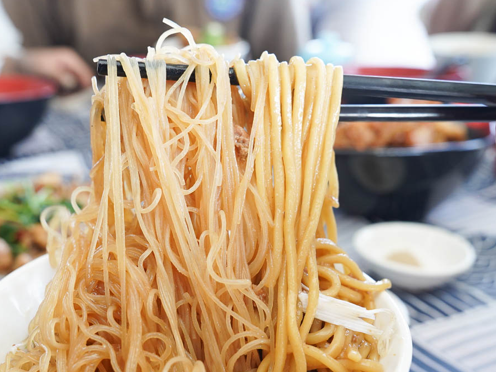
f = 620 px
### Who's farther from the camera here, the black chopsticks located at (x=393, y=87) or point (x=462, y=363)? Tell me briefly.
For the black chopsticks located at (x=393, y=87) versus point (x=462, y=363), the deeper object is point (x=462, y=363).

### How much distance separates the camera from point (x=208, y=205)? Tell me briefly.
Point (x=208, y=205) sits 236mm from the camera.

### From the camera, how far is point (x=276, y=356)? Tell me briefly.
The estimated depth of point (x=276, y=356) from the camera is 232mm.

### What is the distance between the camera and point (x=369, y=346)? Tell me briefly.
The camera sees point (x=369, y=346) at a depth of 237mm.

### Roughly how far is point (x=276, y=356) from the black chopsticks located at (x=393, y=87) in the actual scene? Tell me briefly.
Point (x=276, y=356) and the black chopsticks located at (x=393, y=87) sit about 116mm from each other.

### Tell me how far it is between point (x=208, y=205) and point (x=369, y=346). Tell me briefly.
Taking depth into account, point (x=208, y=205) and point (x=369, y=346) are 82mm apart.

